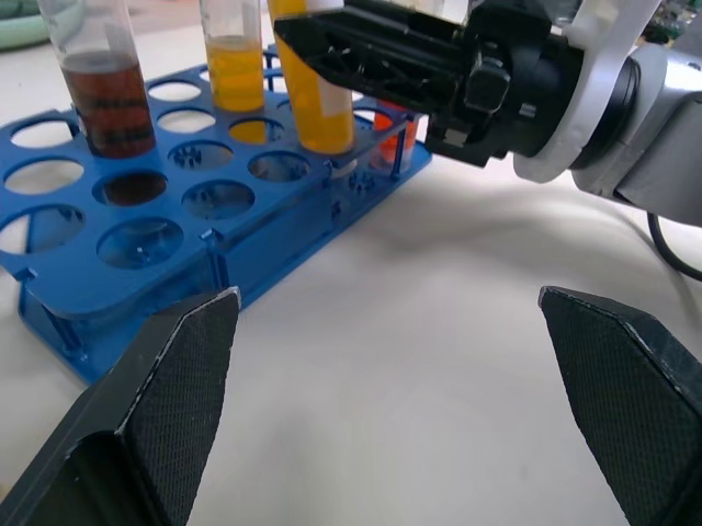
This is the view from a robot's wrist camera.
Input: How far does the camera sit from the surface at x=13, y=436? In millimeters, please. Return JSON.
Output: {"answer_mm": 139}
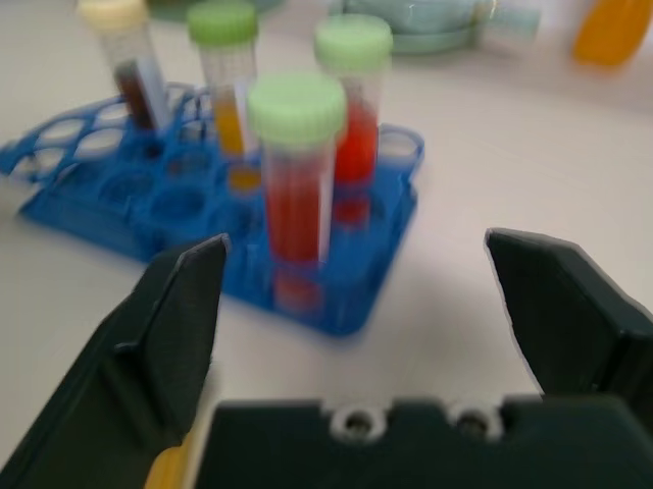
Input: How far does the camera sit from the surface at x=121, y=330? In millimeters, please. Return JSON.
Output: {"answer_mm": 63}
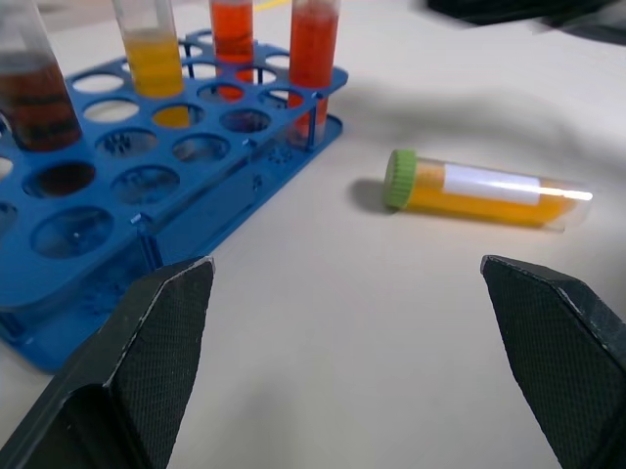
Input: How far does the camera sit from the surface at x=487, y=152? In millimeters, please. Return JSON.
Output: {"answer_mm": 291}
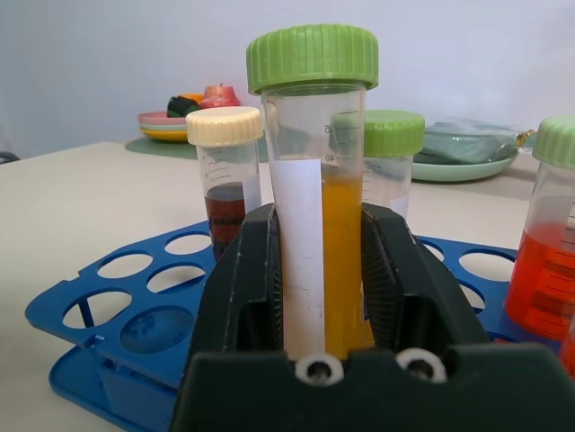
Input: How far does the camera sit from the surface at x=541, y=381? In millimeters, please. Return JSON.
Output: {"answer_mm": 49}
